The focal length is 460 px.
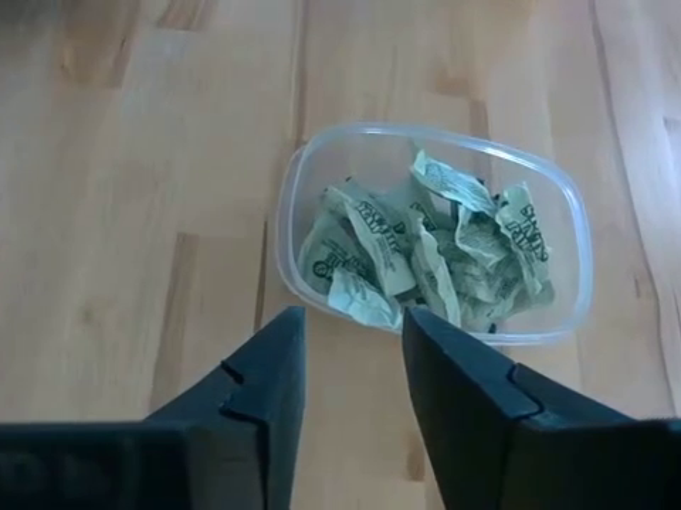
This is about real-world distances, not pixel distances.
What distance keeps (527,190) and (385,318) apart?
3.89 inches

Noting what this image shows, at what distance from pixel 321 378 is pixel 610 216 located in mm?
205

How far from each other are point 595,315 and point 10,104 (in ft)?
1.114

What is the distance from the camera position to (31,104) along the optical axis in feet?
0.779

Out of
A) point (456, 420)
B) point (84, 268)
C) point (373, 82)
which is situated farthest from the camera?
point (373, 82)

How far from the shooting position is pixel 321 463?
213 millimetres

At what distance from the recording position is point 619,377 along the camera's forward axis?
0.844 ft

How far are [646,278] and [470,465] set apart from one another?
0.262 m

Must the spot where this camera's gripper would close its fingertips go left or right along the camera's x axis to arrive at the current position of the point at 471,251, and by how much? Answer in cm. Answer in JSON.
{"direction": "right", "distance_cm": 5.2}

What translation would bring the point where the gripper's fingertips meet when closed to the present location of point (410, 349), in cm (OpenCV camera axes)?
(1.0, 0.3, -0.6)

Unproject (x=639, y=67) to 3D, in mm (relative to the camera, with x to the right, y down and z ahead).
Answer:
(214, -135, 337)

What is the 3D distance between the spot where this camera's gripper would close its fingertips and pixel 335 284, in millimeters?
80

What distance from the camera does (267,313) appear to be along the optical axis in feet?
0.752

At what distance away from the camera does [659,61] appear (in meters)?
0.343

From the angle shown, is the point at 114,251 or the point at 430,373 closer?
the point at 430,373

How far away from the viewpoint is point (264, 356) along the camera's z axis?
3.08 inches

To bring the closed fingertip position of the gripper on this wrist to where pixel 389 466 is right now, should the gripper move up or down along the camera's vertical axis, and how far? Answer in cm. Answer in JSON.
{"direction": "down", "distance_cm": 8.2}

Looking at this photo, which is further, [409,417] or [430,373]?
[409,417]

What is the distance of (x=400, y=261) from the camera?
20.9 cm

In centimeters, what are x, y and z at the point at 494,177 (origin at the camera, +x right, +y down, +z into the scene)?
(9.2, -4.6, 28.0)

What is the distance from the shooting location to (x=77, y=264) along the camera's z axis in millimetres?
218

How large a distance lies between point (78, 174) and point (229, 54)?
4.38 inches

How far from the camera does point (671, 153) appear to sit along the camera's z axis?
316 millimetres

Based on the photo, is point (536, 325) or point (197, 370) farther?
point (536, 325)

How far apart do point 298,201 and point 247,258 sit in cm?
4.6

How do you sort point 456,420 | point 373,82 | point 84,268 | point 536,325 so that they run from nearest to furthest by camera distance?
point 456,420 → point 84,268 → point 536,325 → point 373,82

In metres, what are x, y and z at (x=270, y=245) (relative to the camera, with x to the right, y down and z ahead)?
(-0.037, -0.005, 0.240)
